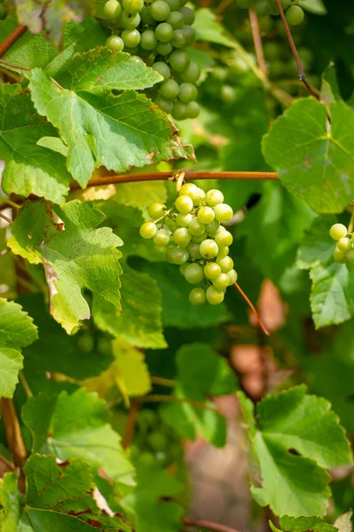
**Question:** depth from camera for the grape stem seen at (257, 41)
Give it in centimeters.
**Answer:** 104.8 centimetres.

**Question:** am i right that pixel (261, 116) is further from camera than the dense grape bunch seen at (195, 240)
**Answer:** Yes.

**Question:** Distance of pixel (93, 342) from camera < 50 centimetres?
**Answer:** No.

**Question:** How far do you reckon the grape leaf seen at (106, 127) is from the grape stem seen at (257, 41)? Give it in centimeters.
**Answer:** 39.7 centimetres.

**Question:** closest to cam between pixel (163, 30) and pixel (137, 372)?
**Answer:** Pixel (163, 30).

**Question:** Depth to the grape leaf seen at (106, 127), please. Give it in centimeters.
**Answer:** 71.2 centimetres.

